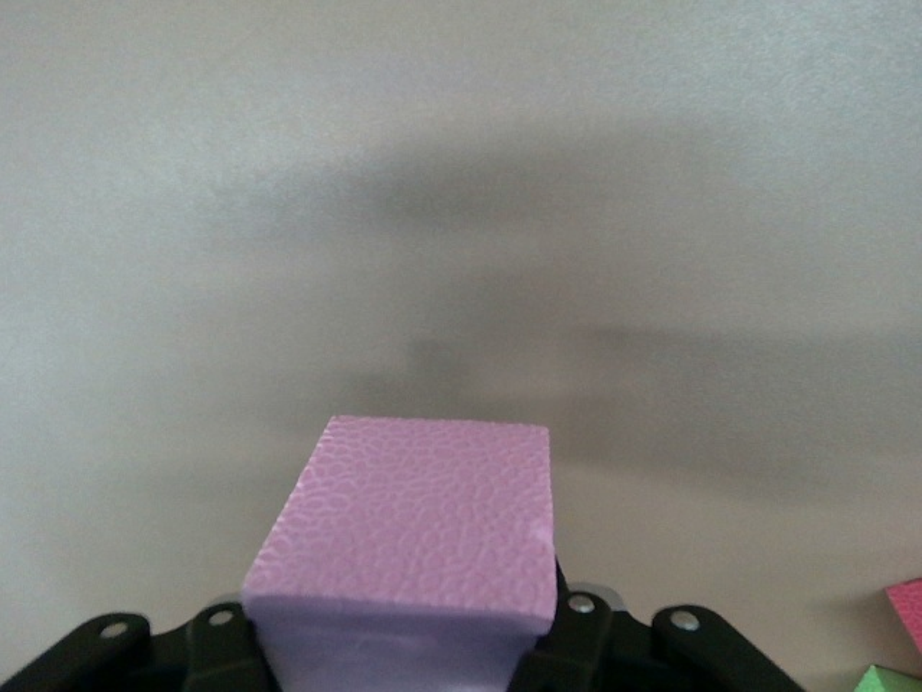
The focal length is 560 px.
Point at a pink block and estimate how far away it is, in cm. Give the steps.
Pixel: (401, 575)
Opposite edges: (258, 554), (553, 554)
Apparent size = 553 - 258 = 295 px
Real size ≈ 6.1 cm
Distance = focal length * real size / apparent size = 560 * 6.1 / 295 = 11.6 cm
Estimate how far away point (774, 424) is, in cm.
21.2
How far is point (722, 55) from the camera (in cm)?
17.5
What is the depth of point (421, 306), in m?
0.236
